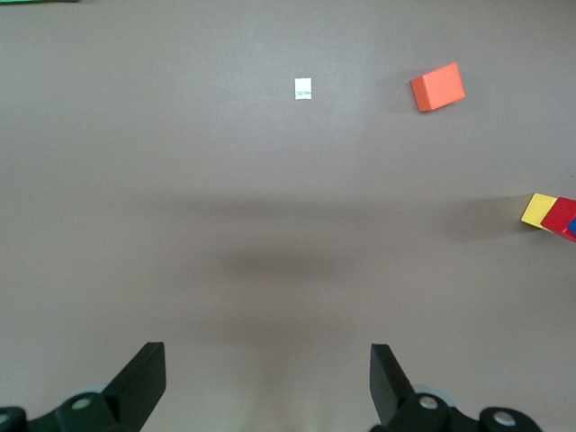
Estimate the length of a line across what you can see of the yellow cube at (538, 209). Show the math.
Physical size: about 5.0 cm
Opposite edges: (534, 225), (542, 194)
Size in the image = sqrt((542 - 534)^2 + (225 - 194)^2) = 32 px
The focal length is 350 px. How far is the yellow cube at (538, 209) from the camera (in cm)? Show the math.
Distance from the camera = focal length * physical size / size in the image = 350 * 5.0 / 32 = 54.7 cm
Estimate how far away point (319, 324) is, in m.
0.62
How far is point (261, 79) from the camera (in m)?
0.52
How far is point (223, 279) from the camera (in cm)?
59.3
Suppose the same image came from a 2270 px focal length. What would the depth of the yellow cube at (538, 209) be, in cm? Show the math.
Distance from the camera = focal length * physical size / size in the image = 2270 * 5.0 / 32 = 354.7 cm
